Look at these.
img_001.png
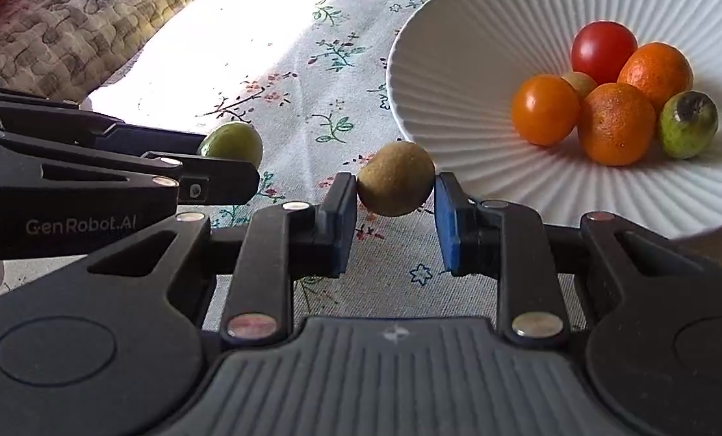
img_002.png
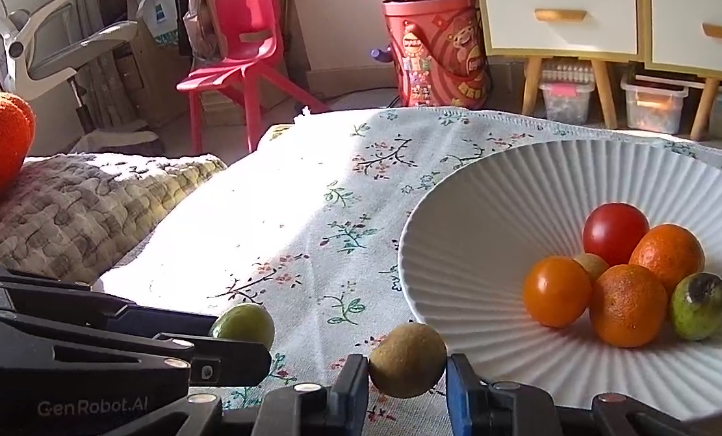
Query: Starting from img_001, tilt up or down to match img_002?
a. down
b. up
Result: b
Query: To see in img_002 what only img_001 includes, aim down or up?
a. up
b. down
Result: b
